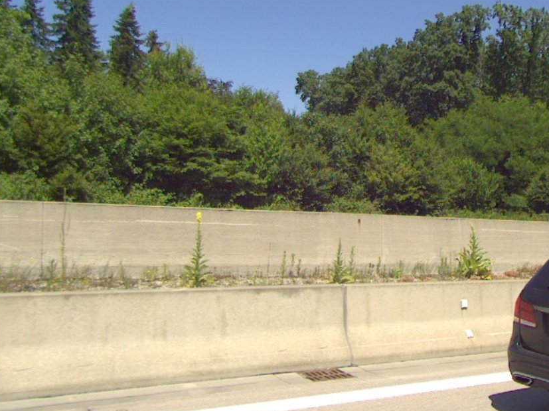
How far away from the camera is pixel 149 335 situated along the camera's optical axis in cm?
626

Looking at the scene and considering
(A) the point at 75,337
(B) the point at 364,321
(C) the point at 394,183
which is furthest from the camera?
(C) the point at 394,183

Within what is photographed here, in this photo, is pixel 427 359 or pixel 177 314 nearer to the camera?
pixel 427 359

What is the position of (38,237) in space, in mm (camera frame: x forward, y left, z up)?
(8003, 2781, -376)

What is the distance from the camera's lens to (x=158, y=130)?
107 ft

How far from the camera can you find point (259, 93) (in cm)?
3806

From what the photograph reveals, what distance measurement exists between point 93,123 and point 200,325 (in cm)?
2735

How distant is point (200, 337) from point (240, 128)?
30751mm

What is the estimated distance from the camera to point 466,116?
62.1m

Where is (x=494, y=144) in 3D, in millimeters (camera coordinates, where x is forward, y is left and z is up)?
(52091, -17903, 4825)

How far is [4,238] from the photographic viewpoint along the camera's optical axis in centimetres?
786

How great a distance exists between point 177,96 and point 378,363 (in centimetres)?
3108

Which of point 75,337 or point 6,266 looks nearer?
point 75,337

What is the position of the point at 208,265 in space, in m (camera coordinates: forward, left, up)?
(8.90, 0.88, -0.78)

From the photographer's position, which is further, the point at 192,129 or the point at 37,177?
the point at 192,129

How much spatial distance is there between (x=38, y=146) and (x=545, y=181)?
1311 inches

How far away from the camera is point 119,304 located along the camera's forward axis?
6148 mm

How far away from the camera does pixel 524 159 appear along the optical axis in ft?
165

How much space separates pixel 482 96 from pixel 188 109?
31.8 metres

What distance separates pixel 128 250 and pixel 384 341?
5.87 meters

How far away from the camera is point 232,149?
1351 inches

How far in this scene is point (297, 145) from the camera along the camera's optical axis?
3453cm

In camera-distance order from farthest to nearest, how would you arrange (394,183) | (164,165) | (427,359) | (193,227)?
(394,183)
(164,165)
(193,227)
(427,359)
